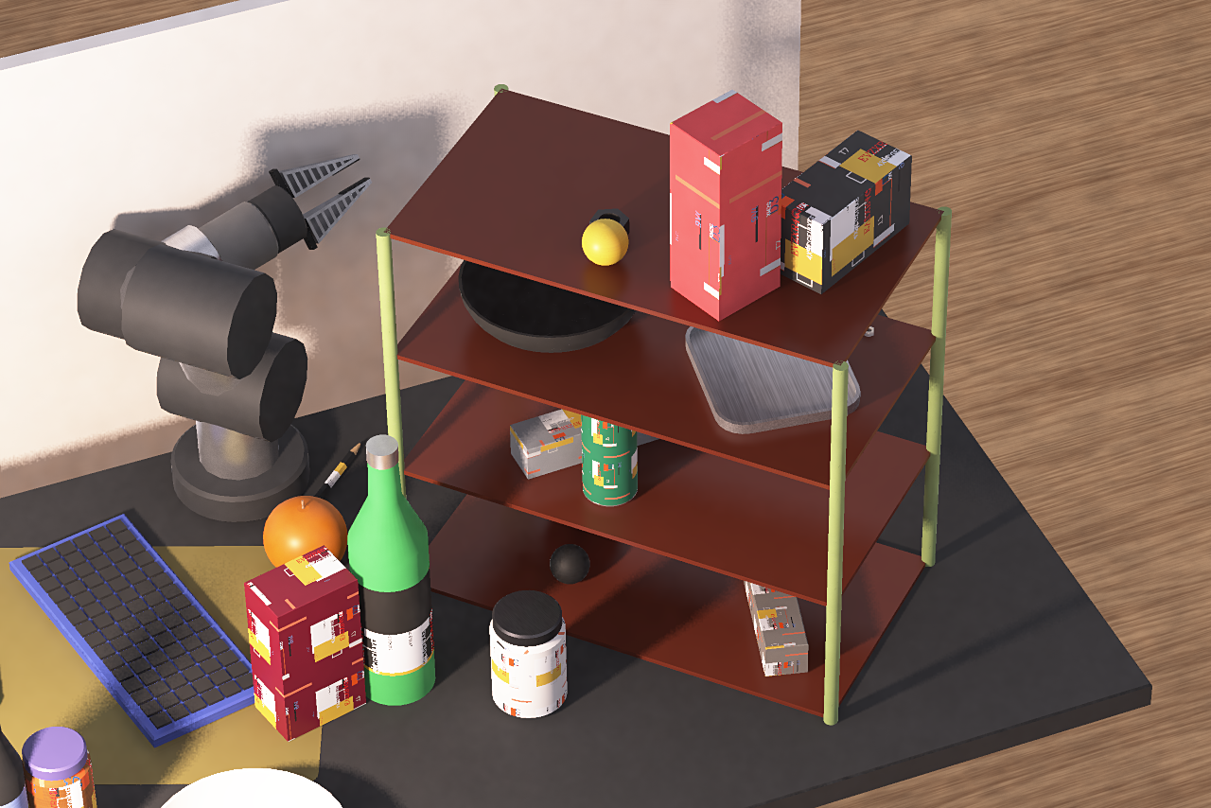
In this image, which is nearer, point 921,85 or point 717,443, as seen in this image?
point 717,443

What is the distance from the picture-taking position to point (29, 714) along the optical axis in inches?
167.69

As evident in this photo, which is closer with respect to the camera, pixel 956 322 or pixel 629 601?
pixel 629 601

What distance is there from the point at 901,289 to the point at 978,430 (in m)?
0.293

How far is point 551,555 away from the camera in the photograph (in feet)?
14.479

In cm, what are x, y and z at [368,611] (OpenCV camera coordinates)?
(-22.5, 19.7, 418.9)

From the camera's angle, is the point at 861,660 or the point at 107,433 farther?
the point at 107,433

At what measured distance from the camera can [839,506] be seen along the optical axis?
4.051 meters

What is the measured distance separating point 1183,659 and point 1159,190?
89.6cm

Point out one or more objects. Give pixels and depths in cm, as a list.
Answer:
- box [726, 204]: 391.6 cm
- bottle [392, 584]: 415.8 cm

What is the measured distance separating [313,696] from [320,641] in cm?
6.8

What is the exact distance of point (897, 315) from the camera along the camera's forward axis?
5.681 m

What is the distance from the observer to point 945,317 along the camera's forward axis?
13.759 ft

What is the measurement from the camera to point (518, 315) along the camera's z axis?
13.885 feet

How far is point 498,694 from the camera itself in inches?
166.94

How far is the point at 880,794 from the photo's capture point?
5.035 metres

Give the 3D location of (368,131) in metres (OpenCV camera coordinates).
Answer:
(-0.247, -0.285, 4.610)

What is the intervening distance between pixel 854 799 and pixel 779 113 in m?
0.803
